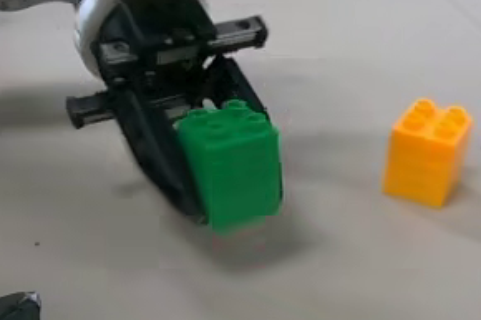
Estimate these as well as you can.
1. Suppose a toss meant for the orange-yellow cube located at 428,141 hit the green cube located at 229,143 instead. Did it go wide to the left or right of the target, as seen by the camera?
left
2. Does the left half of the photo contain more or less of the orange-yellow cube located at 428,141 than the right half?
less
